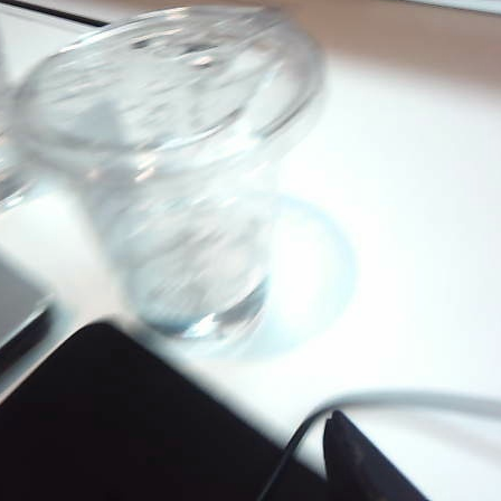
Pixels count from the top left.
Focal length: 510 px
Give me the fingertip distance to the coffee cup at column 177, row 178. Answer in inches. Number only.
2.9
